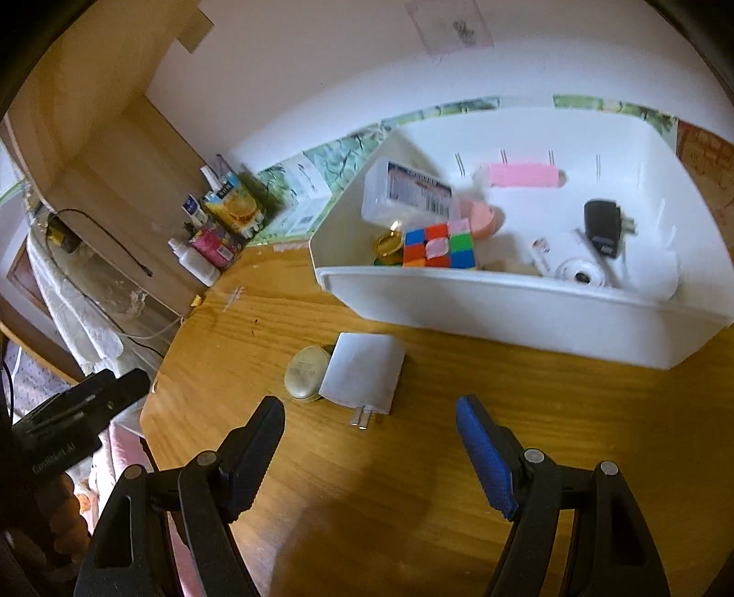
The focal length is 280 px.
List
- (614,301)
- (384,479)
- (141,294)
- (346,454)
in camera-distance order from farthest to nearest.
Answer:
(141,294), (346,454), (384,479), (614,301)

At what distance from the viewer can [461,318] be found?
184 mm

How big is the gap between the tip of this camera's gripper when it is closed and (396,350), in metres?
0.086

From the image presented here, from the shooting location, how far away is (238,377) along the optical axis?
0.320 meters

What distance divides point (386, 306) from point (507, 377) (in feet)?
0.341

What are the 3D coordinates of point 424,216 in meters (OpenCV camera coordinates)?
(0.045, -0.091, 0.225)

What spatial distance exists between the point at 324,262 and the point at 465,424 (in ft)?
0.591

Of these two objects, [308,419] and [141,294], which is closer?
[308,419]

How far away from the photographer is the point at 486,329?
0.183 metres

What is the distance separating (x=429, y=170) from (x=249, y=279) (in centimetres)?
32.6

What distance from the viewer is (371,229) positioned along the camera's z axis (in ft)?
0.909

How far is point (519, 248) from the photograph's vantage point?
226 millimetres

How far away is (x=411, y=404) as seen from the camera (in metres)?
0.206

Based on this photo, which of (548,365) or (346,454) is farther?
(346,454)

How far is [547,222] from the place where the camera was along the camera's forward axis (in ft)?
0.737

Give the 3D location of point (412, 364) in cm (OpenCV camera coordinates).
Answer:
(3.3, 3.2, 22.3)

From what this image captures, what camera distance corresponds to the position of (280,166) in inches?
16.85

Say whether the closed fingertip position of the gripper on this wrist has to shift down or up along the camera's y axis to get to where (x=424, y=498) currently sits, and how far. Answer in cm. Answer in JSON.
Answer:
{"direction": "down", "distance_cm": 8.1}

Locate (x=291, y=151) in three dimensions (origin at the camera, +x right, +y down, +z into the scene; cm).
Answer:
(-13.2, -28.4, 39.1)

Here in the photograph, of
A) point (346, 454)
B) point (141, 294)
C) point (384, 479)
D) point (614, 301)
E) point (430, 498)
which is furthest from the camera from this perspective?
point (141, 294)

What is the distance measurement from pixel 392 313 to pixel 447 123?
23.8cm

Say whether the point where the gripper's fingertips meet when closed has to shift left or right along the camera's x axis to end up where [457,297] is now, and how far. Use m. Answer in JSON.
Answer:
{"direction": "right", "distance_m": 0.049}

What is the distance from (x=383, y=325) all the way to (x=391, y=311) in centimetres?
3.8

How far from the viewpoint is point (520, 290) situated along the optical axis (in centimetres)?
12.5

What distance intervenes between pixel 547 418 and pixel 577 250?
130mm

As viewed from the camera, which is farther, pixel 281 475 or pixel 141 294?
pixel 141 294

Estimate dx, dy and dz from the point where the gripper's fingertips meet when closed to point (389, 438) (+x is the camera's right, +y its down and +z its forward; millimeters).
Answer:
(12, 49, 70)
